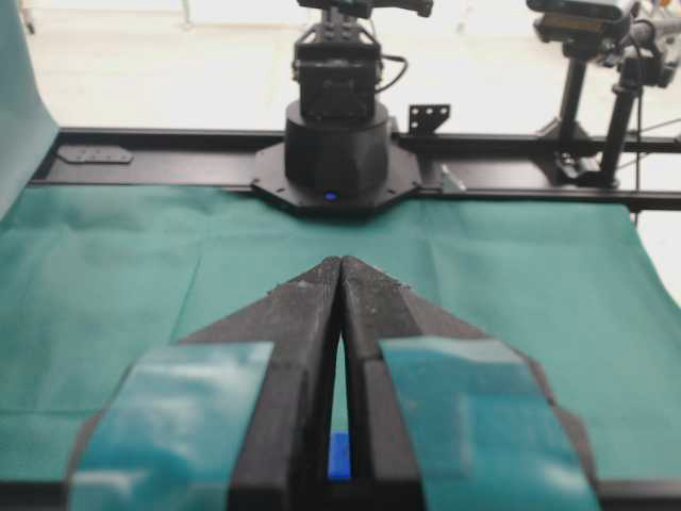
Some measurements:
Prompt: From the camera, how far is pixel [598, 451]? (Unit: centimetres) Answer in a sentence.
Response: From the viewpoint of this photo, pixel [598, 451] is 8.9 centimetres away.

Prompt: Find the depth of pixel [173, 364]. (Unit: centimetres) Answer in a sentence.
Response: From the lens, pixel [173, 364] is about 10.5 centimetres away.

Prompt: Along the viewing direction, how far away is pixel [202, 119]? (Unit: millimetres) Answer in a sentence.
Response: From where the picture was taken, pixel [202, 119] is about 3033 millimetres away.

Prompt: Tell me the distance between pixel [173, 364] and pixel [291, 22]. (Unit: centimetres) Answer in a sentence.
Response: Taking depth into account, pixel [173, 364] and pixel [291, 22] are 436.2 centimetres apart.

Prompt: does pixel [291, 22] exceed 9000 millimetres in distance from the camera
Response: no

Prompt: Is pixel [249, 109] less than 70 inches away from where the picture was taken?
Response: no

